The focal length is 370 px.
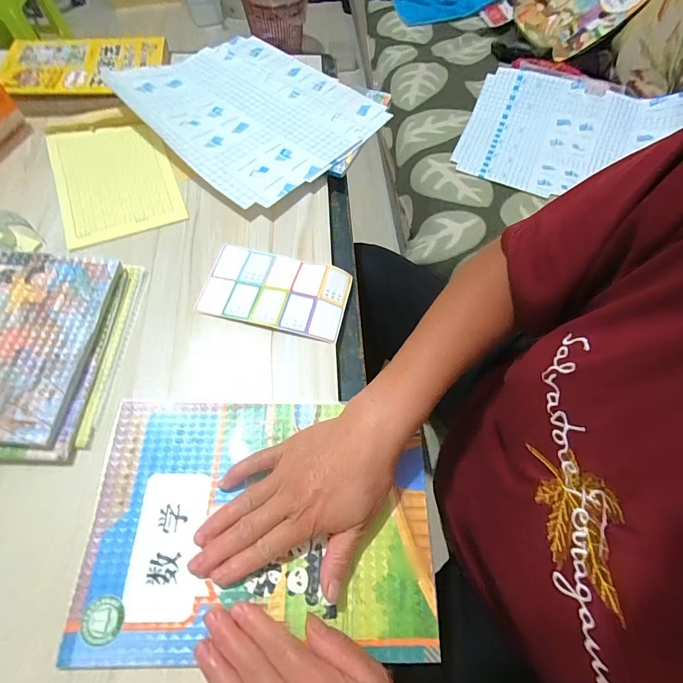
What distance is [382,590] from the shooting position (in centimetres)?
26.5

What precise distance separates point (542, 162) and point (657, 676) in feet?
2.645

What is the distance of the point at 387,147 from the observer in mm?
861

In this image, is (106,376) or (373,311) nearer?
(106,376)

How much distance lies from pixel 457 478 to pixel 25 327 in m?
0.430

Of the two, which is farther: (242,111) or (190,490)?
(242,111)

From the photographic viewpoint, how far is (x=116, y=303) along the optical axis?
0.362m

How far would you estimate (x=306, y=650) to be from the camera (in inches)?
9.17

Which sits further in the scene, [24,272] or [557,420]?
[24,272]

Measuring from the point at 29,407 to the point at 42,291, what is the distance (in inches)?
4.59

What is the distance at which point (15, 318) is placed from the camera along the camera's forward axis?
338 millimetres

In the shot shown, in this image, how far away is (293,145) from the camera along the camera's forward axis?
1.560 ft

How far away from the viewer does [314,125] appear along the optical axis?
49.1 cm

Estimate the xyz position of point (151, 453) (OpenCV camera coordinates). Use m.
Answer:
(-0.158, 0.094, 0.302)

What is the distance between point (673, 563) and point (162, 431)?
0.335 meters

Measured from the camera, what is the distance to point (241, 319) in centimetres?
36.7

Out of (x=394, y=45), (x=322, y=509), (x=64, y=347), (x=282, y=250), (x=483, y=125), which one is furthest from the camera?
(x=394, y=45)

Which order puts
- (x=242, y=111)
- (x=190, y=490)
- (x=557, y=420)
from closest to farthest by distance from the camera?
(x=557, y=420) < (x=190, y=490) < (x=242, y=111)

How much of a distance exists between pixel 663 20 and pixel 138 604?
1228 mm

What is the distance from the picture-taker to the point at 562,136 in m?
0.747

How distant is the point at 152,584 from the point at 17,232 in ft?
1.282

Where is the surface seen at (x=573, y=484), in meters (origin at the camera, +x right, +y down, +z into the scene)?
(0.134, 0.082, 0.207)

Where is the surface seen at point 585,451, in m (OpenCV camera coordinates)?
(0.136, 0.061, 0.201)
